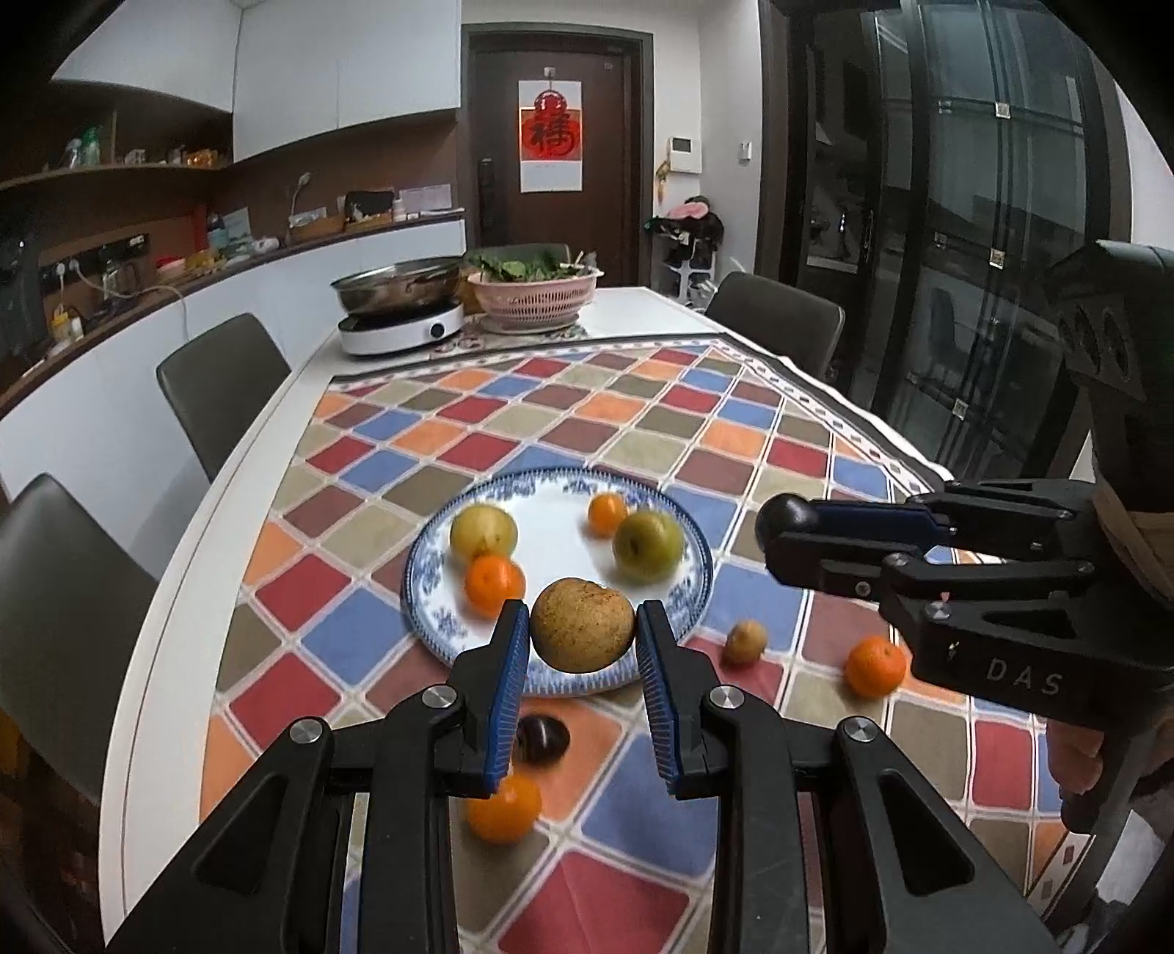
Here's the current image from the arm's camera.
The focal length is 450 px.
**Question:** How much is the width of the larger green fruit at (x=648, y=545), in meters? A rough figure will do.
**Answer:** 0.05m.

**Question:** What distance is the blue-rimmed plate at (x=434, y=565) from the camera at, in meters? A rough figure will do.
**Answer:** 0.31m.

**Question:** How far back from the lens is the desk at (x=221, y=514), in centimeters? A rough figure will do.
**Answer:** 37cm.

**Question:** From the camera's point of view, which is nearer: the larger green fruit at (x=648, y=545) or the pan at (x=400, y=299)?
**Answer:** The larger green fruit.

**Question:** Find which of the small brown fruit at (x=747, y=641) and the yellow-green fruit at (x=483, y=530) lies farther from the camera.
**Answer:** The yellow-green fruit.

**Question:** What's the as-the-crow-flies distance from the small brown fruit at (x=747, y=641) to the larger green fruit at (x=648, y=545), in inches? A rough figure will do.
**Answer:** 3in.

